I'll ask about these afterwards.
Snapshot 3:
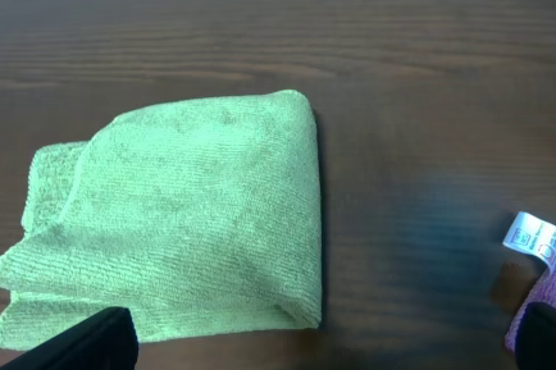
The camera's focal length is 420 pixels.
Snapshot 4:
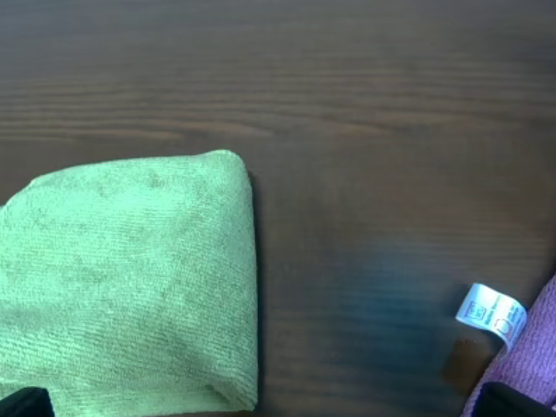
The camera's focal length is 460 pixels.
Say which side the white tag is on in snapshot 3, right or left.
Right
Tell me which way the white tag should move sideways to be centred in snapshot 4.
Left
